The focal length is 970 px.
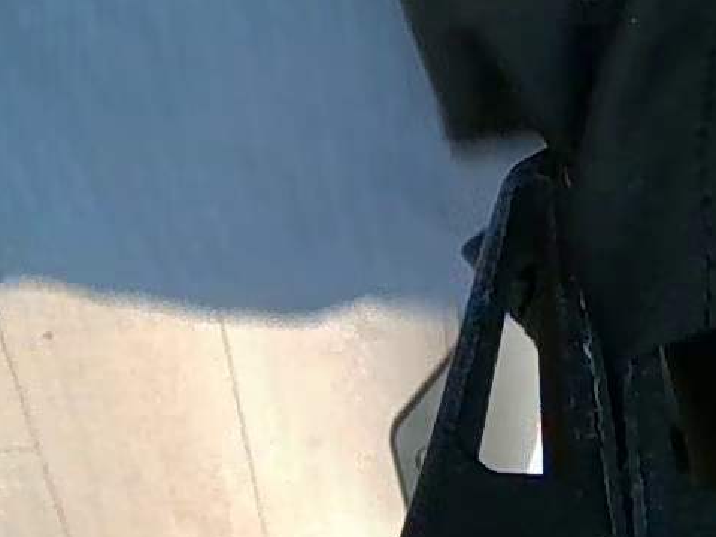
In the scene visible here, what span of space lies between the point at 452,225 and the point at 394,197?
0.015 metres

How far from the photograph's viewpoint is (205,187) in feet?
0.653

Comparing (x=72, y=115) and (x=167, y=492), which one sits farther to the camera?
(x=167, y=492)

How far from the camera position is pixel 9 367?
94.7cm

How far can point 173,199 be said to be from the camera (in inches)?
7.96

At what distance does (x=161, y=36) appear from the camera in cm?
17.8

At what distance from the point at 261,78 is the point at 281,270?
5.2cm

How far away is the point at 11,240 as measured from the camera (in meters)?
0.222

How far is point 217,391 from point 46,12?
0.780 metres

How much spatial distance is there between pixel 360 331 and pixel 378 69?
0.719 metres

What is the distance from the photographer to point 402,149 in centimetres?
18.7

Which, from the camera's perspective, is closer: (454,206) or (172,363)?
(454,206)

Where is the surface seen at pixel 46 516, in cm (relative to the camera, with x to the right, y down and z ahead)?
(-30.6, 24.7, 103.9)

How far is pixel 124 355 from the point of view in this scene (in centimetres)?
92.9

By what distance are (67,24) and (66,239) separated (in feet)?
0.176

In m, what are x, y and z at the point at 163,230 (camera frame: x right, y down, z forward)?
(-0.040, -0.008, 0.209)

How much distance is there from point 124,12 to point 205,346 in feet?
2.471

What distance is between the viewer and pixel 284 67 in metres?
0.178

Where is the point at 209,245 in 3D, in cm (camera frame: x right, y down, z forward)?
(-3.1, -0.5, 21.1)

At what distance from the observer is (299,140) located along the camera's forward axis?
0.188m
